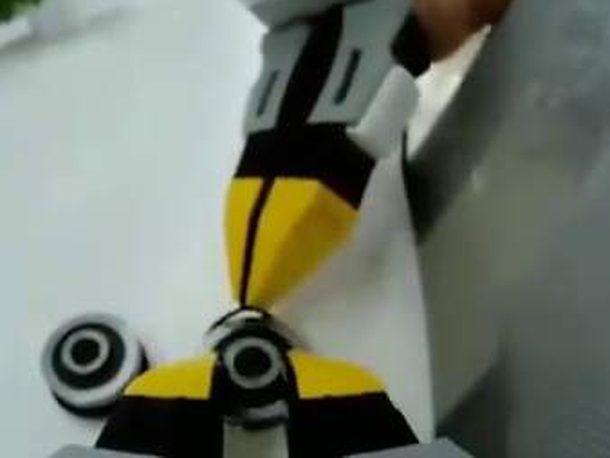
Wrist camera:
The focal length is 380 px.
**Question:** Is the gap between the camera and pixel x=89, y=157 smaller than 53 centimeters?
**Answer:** Yep.

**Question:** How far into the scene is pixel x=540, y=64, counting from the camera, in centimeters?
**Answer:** Roughly 17.0 centimeters.

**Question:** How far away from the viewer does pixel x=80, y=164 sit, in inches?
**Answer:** Roughly 9.7 inches.

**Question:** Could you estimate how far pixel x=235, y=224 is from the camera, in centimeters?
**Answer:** Roughly 14.1 centimeters.

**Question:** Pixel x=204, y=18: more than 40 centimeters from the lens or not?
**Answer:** Yep.

